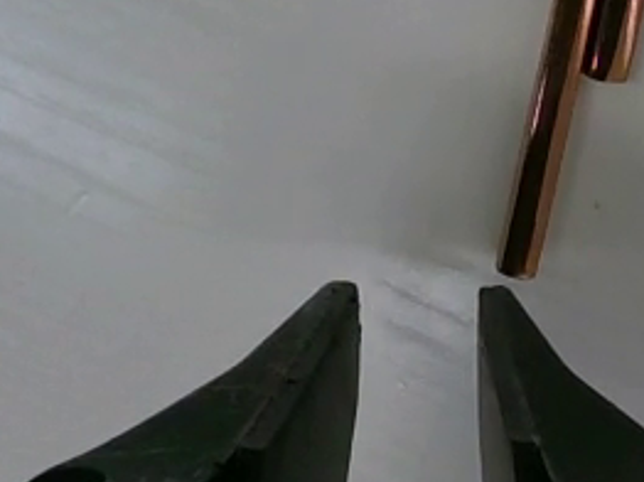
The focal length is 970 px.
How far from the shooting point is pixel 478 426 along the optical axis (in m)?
0.175

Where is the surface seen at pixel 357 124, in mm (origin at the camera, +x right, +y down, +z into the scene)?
(6, -19, 154)

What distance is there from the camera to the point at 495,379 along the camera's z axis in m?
0.103

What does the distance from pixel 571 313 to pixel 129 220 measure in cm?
7.6

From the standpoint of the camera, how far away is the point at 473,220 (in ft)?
0.519

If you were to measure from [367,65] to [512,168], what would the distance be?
1.13 inches

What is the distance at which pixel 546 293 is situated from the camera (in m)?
0.162

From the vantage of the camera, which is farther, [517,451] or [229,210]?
[229,210]

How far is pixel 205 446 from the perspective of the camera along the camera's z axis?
87 millimetres

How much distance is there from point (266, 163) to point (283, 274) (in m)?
0.020

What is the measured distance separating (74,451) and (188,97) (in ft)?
0.243

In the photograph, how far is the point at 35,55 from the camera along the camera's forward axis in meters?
0.157

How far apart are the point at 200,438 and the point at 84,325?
9.4 cm

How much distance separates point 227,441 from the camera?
88 millimetres

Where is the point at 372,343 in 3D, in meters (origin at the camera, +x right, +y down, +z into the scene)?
(0.009, 0.018, 0.171)

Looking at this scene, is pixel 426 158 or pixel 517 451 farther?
pixel 426 158

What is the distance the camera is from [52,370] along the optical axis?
0.182 m

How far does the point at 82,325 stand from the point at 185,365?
0.063 feet

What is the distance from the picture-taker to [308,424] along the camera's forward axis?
10.7cm

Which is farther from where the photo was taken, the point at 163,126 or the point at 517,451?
the point at 163,126

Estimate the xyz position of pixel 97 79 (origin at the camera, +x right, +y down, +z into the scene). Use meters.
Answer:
(-0.035, -0.026, 0.157)
